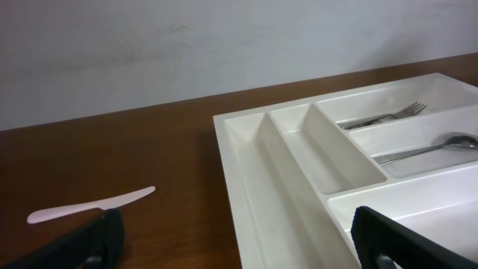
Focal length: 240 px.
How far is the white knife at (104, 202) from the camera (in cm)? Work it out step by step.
Real size: about 17.0 cm
Edge pixels: (27, 219), (150, 193)
Size in the image = sqrt((150 - 27)^2 + (219 - 193)^2) = 126 px
Depth = focal length * real size / size in the image = 240 * 17.0 / 126 = 32.4 cm
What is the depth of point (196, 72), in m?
0.592
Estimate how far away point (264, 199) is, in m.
0.320
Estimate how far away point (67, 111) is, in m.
0.601
